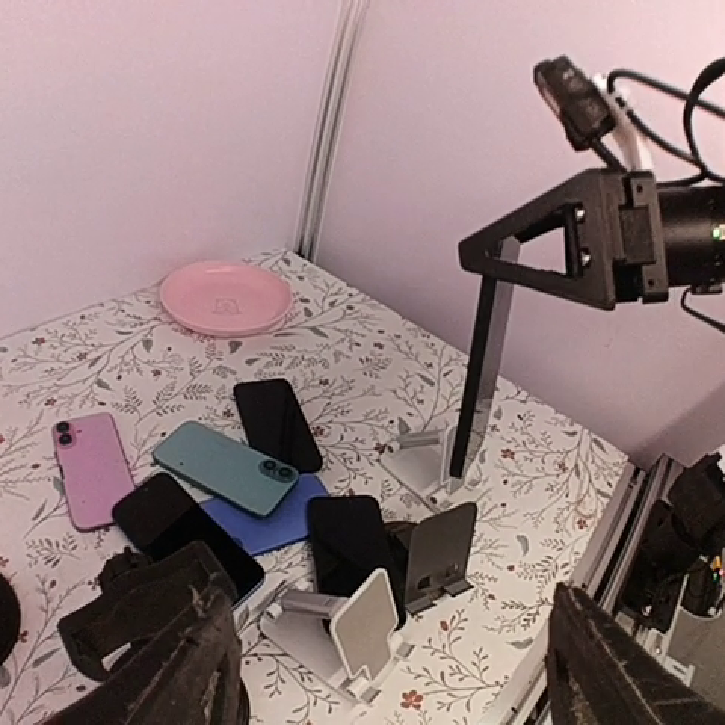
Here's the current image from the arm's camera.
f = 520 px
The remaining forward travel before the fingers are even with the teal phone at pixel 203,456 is 33.9cm.
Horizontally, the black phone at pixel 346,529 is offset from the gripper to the left.
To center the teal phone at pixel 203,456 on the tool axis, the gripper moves 19.2cm to the left and 21.8cm down.
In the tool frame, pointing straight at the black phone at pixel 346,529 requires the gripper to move down.
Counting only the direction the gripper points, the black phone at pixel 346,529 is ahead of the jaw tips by 28.6cm.
